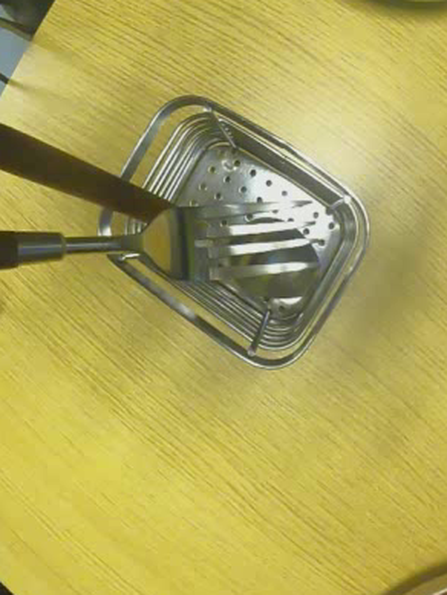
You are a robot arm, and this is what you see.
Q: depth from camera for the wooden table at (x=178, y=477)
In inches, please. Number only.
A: 11.7
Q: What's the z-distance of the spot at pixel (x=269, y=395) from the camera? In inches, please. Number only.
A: 11.3
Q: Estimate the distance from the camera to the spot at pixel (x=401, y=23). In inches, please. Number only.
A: 10.2
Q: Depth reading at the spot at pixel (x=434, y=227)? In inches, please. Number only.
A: 10.6
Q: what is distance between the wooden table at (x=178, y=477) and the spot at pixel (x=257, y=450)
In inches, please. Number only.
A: 2.3
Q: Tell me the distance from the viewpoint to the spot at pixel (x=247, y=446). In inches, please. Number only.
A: 11.5
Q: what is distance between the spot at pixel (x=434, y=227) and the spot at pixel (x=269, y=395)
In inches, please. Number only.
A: 5.8
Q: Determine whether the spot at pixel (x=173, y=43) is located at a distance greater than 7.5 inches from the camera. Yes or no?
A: yes
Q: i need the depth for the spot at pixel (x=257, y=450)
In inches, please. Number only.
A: 11.5
